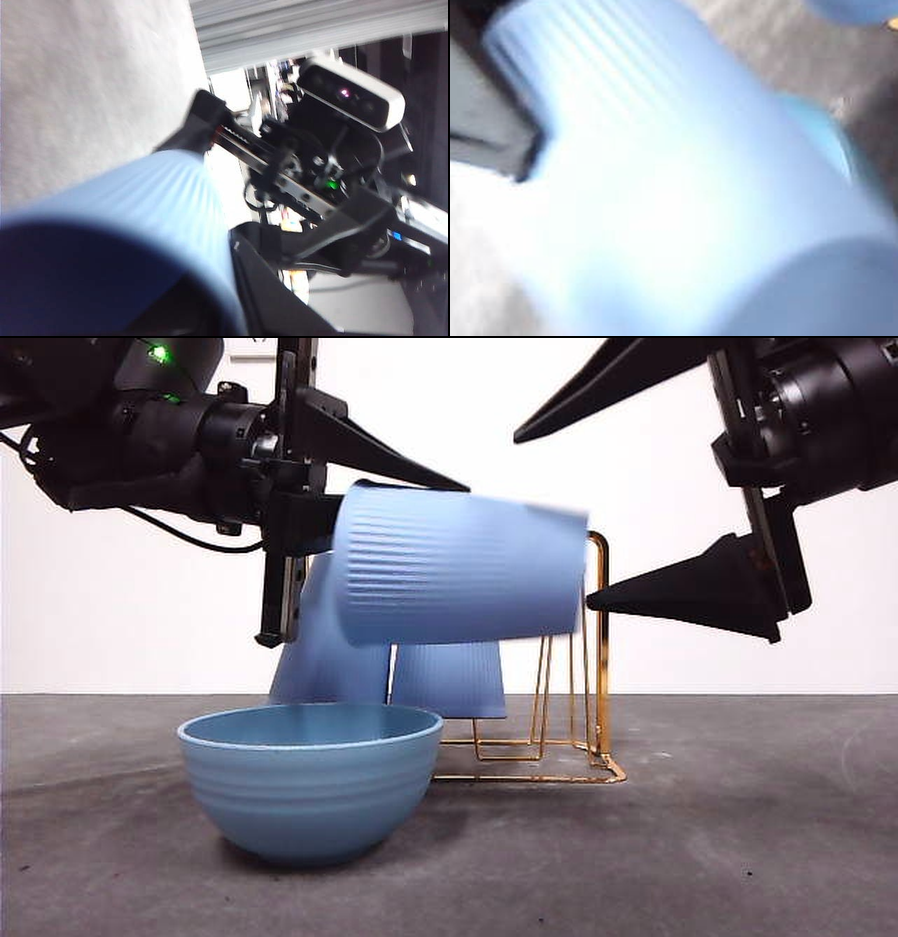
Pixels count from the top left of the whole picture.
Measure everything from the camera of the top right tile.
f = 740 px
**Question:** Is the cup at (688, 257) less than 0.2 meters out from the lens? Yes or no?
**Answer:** Yes

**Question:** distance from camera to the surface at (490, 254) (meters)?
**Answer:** 0.562 meters

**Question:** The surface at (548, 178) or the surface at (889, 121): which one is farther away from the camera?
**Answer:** The surface at (889, 121)

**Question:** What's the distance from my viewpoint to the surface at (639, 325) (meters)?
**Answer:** 0.151 meters

